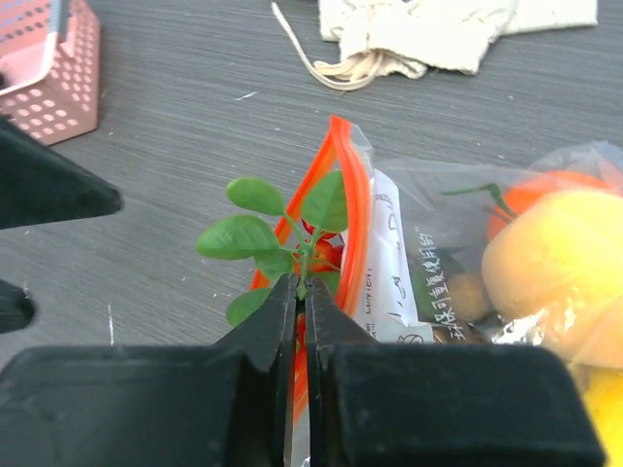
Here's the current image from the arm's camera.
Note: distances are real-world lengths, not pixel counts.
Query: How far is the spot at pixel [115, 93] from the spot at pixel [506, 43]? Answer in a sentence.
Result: The direct distance between the spot at pixel [115, 93] and the spot at pixel [506, 43] works out to 0.43 m.
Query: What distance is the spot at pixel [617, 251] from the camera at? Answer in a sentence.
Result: From where the picture was taken, the spot at pixel [617, 251] is about 0.16 m away.
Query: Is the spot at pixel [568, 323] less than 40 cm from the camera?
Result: Yep.
